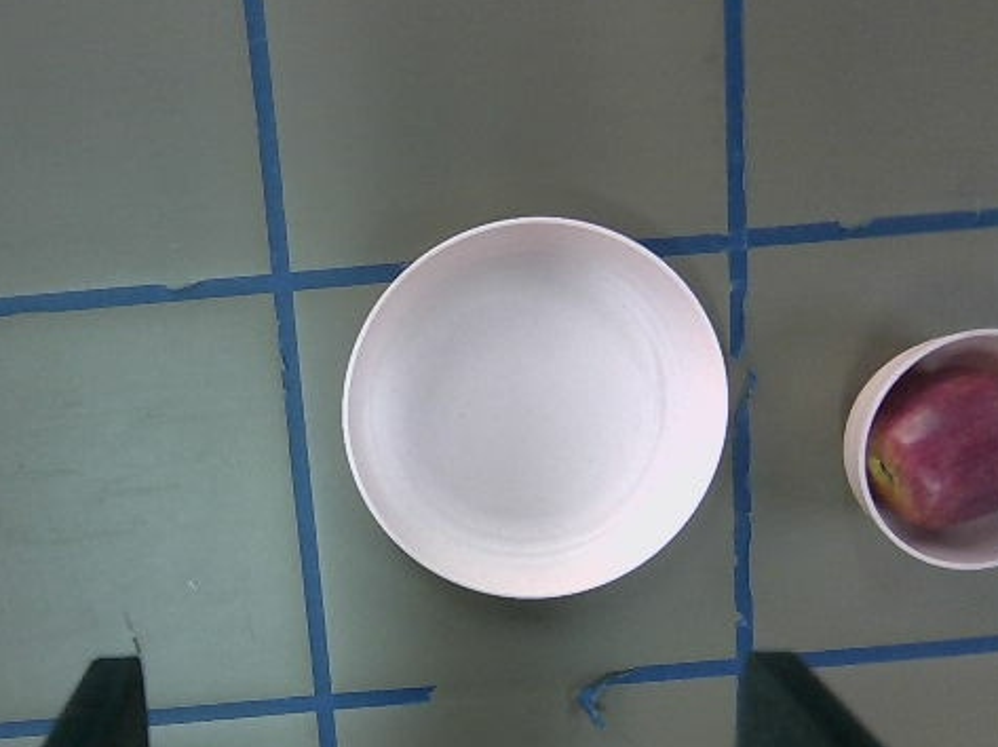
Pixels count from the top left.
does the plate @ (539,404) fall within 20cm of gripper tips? no
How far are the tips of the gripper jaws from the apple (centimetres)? approximately 40.8cm
